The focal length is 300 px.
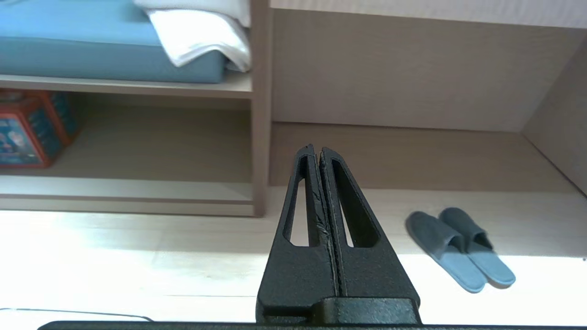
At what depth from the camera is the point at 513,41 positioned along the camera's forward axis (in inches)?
43.45

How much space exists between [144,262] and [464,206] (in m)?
1.01

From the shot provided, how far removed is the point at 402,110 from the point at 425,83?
0.14 meters

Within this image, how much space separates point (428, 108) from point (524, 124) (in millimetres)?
476

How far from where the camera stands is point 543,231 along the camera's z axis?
0.95 meters

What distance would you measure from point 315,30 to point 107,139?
0.83 meters

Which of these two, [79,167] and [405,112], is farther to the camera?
[405,112]

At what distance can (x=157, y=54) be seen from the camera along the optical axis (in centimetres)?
61.5

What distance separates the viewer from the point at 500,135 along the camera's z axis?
1341 millimetres

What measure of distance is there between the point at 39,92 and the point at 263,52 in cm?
73.6

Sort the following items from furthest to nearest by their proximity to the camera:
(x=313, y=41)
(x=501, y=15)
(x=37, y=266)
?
(x=313, y=41) → (x=37, y=266) → (x=501, y=15)

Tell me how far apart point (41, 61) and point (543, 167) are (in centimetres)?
165.4

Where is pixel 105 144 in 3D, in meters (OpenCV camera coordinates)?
(-0.649, -0.073, 1.008)

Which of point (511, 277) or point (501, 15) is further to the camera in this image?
point (511, 277)

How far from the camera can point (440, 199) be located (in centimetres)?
103.2

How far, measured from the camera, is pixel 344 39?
3.572 feet

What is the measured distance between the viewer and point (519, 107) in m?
1.28

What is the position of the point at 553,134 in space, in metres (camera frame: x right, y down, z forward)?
(1.059, -0.131, 1.207)

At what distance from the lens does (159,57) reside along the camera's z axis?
0.62 meters

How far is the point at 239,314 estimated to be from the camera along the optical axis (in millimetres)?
705

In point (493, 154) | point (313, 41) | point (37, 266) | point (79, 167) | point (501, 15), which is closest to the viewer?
point (501, 15)

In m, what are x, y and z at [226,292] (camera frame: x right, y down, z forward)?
(-0.174, 0.320, 0.746)

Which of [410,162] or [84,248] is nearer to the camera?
[84,248]
